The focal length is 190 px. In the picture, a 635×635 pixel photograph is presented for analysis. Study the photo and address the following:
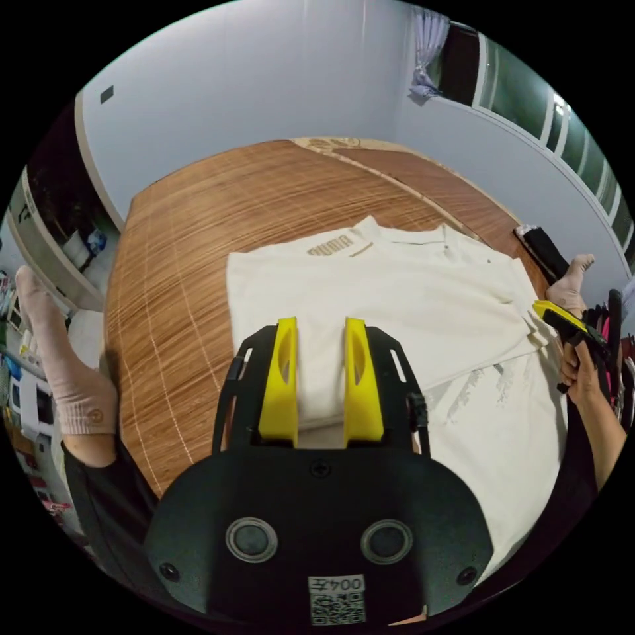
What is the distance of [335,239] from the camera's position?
299mm

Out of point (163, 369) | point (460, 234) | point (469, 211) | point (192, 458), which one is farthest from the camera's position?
point (469, 211)

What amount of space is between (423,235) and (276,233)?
0.979ft

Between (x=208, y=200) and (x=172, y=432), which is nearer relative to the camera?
(x=172, y=432)

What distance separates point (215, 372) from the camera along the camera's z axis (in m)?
0.201

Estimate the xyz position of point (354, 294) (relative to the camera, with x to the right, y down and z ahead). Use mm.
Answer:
(48, -39, 255)

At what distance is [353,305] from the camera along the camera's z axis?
24.5 cm

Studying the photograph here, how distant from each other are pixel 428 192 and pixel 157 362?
0.828m

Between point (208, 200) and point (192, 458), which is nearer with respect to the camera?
point (192, 458)

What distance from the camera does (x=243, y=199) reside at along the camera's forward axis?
1.288 ft

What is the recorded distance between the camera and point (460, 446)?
162 mm

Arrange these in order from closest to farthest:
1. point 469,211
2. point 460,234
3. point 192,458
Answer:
point 192,458 < point 460,234 < point 469,211

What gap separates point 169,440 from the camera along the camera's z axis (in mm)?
155

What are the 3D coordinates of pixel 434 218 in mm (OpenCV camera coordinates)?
(301, -272, 387)

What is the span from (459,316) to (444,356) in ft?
0.261

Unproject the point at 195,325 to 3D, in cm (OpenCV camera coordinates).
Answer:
(-17.2, 0.4, 22.6)

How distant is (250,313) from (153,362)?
165 millimetres

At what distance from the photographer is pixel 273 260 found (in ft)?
0.877

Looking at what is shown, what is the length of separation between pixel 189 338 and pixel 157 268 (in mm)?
201

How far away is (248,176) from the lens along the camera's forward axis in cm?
48.0

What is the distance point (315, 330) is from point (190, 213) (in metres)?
0.468

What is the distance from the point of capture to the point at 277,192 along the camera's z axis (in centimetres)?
40.6

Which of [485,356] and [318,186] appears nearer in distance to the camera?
[485,356]
